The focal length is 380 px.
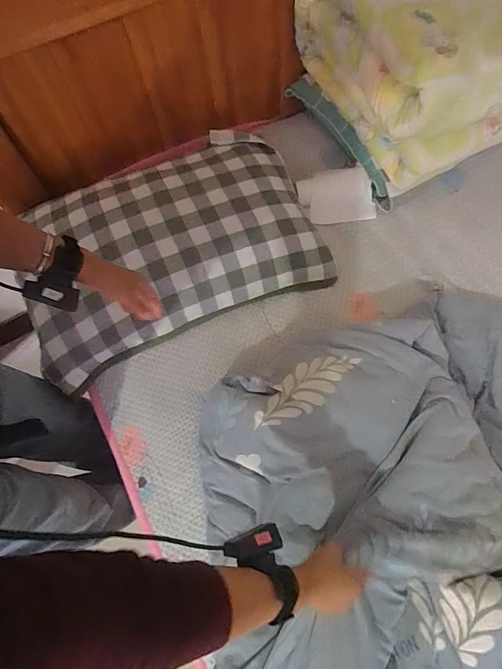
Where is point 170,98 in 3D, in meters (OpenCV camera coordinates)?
(-0.212, -0.621, 1.001)

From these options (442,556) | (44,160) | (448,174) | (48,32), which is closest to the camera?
(442,556)

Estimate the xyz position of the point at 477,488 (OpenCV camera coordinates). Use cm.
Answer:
(35.1, 23.9, 59.0)

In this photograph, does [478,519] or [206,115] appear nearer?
[478,519]

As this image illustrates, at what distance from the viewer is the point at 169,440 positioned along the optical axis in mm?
777

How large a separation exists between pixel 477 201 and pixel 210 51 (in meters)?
0.777

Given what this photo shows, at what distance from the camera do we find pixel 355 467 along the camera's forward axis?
643mm

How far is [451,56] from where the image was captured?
0.698 metres

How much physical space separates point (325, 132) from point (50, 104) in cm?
67.0

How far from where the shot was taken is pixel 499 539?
55.3 cm

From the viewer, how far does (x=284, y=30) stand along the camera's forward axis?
95.1 cm

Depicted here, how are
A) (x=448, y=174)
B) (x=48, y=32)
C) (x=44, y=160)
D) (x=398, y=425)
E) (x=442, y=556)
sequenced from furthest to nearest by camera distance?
(x=448, y=174), (x=44, y=160), (x=48, y=32), (x=398, y=425), (x=442, y=556)

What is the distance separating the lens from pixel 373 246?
917 mm

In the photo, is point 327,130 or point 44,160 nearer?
point 44,160

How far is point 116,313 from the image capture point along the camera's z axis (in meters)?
0.796

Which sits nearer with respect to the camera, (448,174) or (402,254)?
(402,254)

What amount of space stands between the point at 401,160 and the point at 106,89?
2.312 ft

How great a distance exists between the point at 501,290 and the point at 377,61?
55.0 cm

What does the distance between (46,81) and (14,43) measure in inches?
3.16

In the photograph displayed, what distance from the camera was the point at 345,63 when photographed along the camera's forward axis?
85.0 centimetres

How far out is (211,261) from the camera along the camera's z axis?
80.9 cm

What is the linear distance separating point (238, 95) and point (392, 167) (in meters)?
0.493

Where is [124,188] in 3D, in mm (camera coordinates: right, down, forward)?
(-287, -330, 859)
